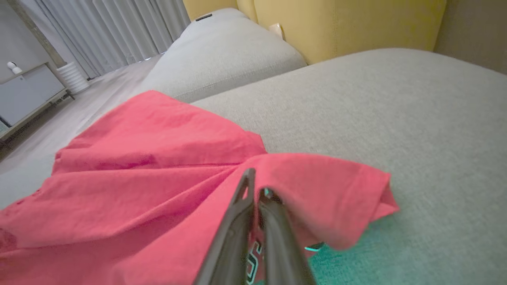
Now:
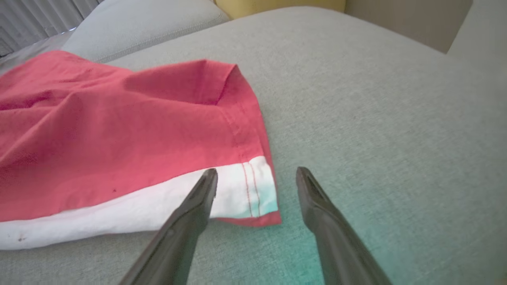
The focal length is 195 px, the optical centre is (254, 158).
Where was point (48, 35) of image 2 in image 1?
[128, 63]
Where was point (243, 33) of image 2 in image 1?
[345, 83]
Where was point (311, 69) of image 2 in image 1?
[465, 143]
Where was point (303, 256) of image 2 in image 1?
out of view
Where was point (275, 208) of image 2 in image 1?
out of view
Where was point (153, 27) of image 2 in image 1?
[230, 66]
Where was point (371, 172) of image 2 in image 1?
out of view
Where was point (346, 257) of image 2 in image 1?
on the gripper
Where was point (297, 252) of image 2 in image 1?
out of view
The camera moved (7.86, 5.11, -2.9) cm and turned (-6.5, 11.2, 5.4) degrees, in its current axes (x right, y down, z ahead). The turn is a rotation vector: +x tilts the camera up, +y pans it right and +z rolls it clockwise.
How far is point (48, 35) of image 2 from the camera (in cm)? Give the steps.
Same point in image 1: (128, 63)
Lens distortion: too large to triangulate
Estimated depth ≈ 258.7 cm
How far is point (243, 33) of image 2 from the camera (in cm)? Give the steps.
Same point in image 1: (345, 83)
Lens distortion: small
Without the rotation = (345, 83) rotated by (6.5, -11.2, -5.4) degrees = (297, 56)
Disparity in x = 297 - 243 = 54 px
Pixels from centre = 297 - 254 = 43 px
Depth = (focal length × move right - pixels from centre × move ahead) / disparity = (195 × 7.86 - 43 × (-2.9)) / 54 = (1532.7 - (-124.7)) / 54 = 1657.4 / 54 = 30.7 cm
